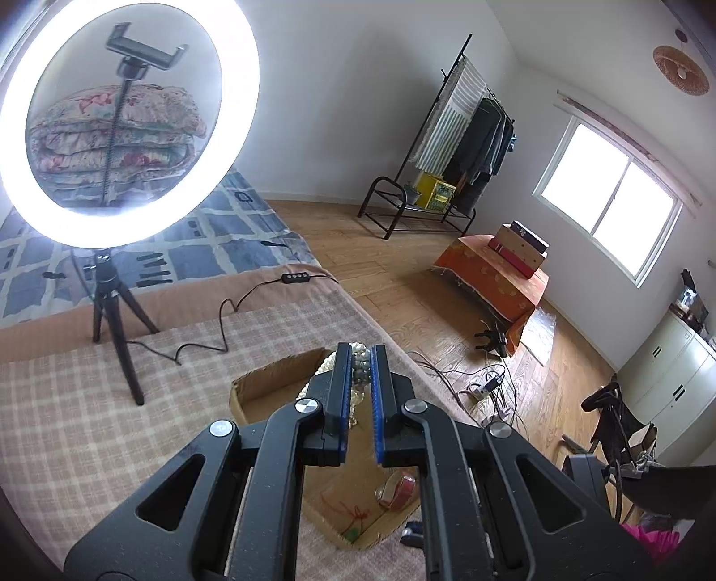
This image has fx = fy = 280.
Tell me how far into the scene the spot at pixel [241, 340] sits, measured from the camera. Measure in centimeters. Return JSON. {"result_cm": 42.5}
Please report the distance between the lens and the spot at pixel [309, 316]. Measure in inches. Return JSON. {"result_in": 21.3}
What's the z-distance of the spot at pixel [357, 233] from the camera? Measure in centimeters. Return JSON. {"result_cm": 183.6}
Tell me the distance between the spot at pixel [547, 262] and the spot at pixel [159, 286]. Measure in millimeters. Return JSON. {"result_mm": 3445}
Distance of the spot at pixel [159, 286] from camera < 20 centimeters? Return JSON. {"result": false}
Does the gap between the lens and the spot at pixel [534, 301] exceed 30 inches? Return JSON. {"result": true}
